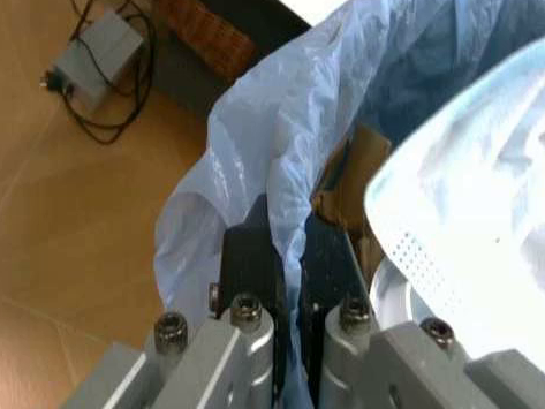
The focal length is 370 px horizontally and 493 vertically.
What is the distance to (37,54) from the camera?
968 millimetres

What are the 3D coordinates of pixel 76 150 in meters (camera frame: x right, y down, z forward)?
(-0.500, -0.104, 0.926)

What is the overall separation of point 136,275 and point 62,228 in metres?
0.188

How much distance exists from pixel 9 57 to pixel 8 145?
0.671ft

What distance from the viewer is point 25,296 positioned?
2.477 feet

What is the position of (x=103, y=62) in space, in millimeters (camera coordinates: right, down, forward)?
(-466, -292, 1006)

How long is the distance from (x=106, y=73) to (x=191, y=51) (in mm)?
243

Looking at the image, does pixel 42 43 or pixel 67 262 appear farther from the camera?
pixel 42 43

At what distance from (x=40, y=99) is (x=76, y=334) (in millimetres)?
470

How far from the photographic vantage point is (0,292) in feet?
2.412

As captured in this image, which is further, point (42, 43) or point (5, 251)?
point (42, 43)

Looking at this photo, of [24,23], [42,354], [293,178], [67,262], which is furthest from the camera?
[24,23]

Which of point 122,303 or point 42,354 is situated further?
point 122,303

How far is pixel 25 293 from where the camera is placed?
75.7cm

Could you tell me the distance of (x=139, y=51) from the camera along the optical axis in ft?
3.649

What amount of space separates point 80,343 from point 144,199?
0.315 m

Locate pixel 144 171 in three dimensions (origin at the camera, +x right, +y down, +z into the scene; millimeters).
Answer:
(-349, -68, 1002)

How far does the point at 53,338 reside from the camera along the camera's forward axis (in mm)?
755

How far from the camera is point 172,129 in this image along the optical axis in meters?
1.095

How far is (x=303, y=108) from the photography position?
12.6 cm

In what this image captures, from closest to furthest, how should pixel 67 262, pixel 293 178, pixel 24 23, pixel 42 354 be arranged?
pixel 293 178, pixel 42 354, pixel 67 262, pixel 24 23

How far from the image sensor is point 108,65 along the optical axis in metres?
1.013

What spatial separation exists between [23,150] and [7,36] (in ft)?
0.876
